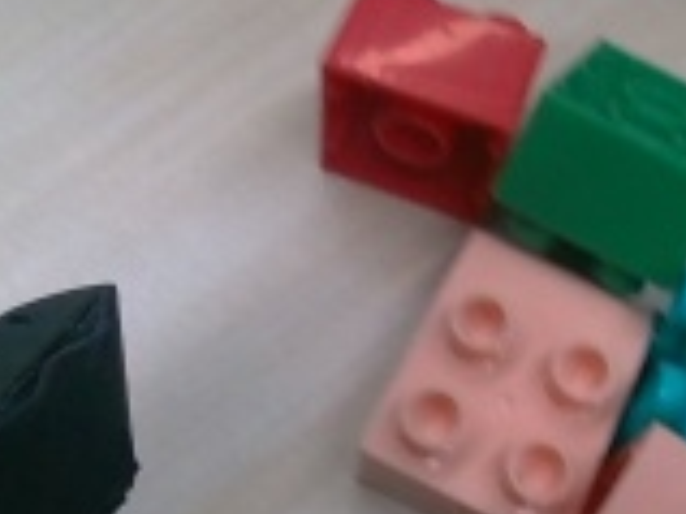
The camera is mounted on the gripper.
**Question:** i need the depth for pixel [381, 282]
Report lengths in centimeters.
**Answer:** 16.2

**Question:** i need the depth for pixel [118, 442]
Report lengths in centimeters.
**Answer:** 9.4

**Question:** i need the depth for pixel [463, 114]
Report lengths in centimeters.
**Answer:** 14.1

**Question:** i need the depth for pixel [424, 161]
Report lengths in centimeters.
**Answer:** 15.9

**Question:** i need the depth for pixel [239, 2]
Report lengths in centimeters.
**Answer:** 18.8

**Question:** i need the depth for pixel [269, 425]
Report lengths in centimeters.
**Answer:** 15.1

